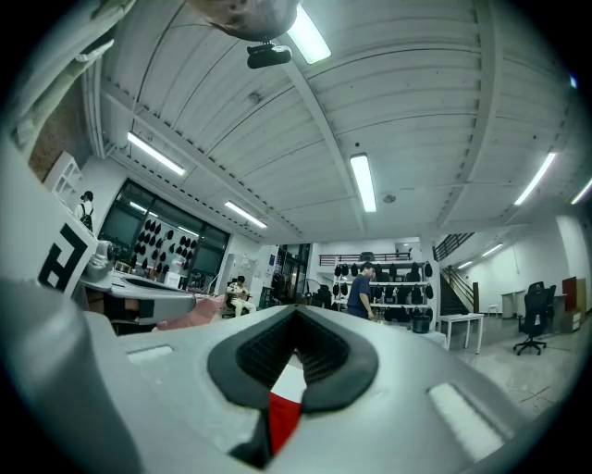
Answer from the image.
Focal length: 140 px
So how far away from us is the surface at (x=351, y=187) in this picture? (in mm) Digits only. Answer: 2011
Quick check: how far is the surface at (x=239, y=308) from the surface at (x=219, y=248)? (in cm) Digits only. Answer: 218.3
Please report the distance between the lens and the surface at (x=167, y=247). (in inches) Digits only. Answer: 118.9
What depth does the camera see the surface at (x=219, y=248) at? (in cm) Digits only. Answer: 438.4
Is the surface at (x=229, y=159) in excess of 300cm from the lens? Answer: No.
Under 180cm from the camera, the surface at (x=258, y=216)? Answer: No.
